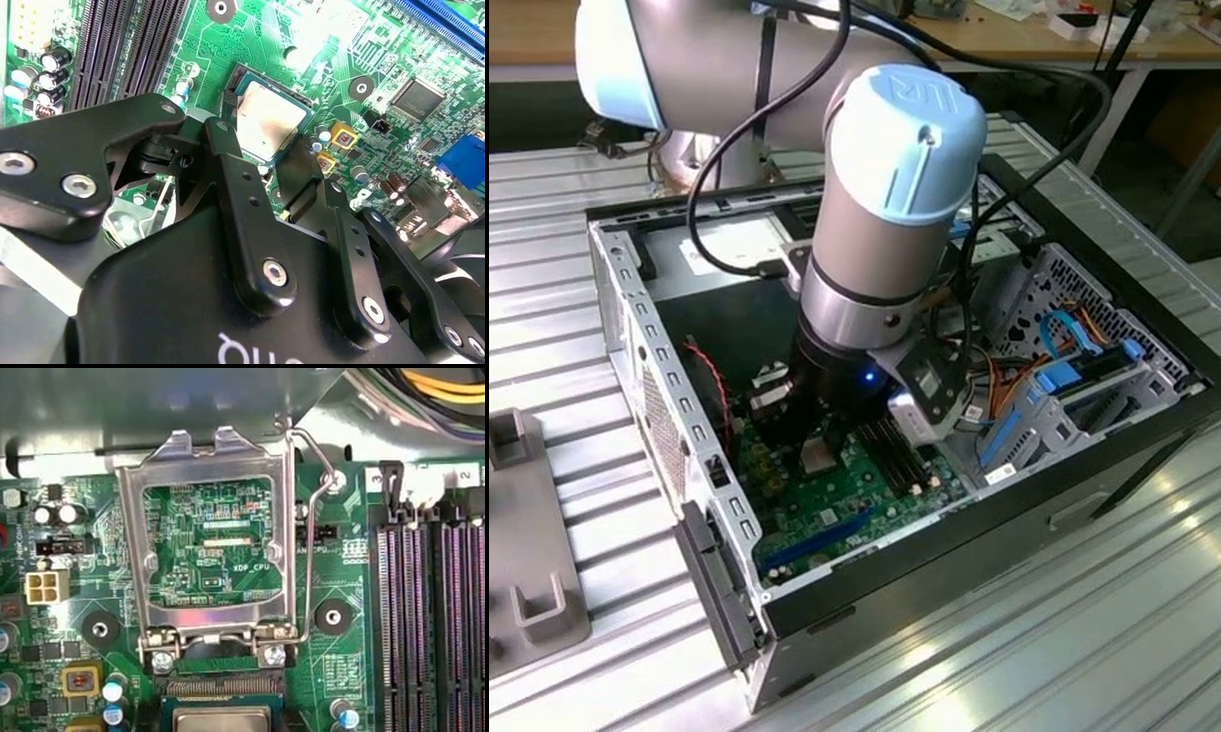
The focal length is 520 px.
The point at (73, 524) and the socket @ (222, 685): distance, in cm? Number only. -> 7.0
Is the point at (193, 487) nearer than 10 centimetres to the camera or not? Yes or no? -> no
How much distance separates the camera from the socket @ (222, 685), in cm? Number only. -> 16.3
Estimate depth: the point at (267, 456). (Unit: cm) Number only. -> 14.0
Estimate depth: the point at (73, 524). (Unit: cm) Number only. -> 15.8
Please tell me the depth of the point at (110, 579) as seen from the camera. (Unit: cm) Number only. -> 16.3
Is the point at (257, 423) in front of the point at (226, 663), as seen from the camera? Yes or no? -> yes
